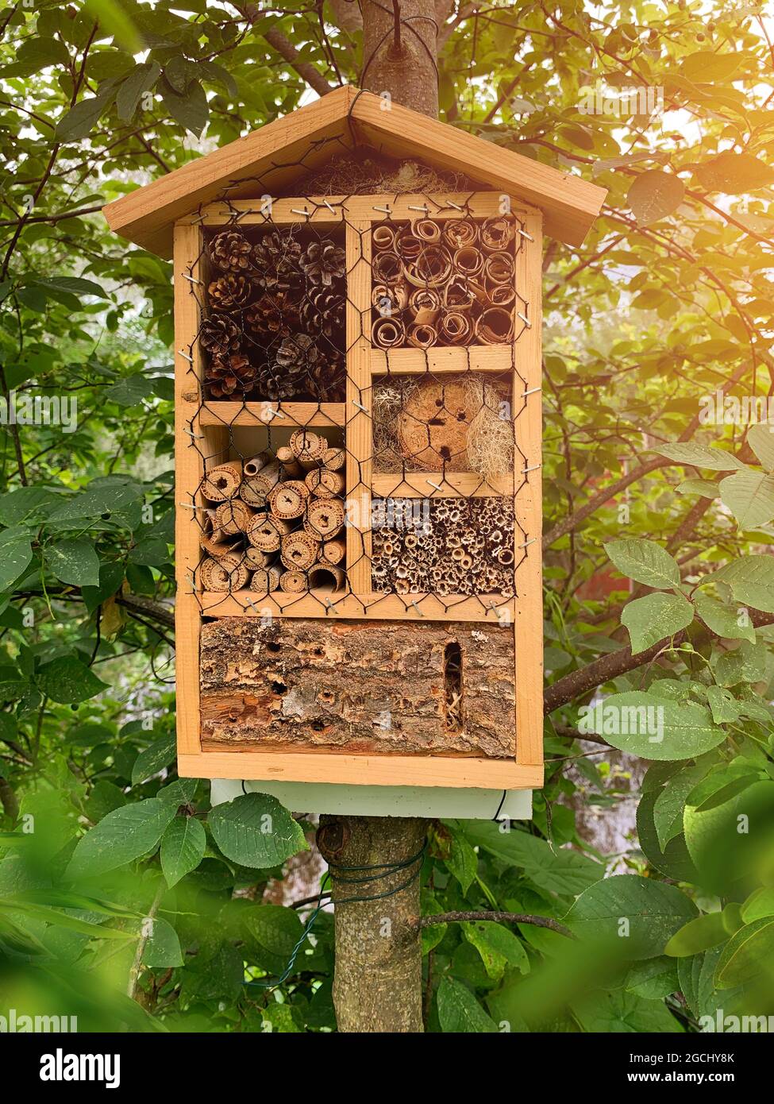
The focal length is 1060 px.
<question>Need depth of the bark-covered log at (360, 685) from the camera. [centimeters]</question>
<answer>76.4 cm.</answer>
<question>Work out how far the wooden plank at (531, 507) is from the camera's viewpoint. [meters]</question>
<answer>The depth is 0.756 m.</answer>
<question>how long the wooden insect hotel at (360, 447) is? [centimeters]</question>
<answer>50.1 cm.</answer>
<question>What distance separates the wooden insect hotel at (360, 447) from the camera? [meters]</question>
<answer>It's roughly 0.763 m from the lens.</answer>
